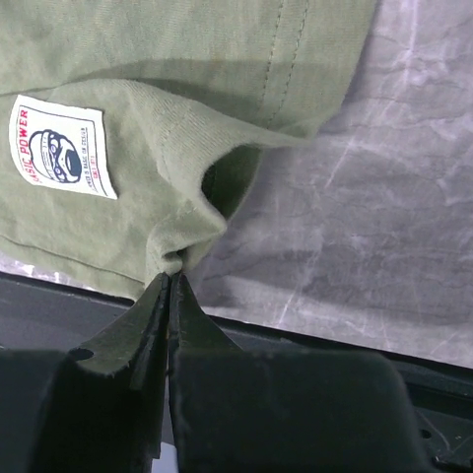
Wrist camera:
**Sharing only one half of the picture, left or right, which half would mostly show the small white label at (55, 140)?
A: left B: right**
A

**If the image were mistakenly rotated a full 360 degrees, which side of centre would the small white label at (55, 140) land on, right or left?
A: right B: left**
B

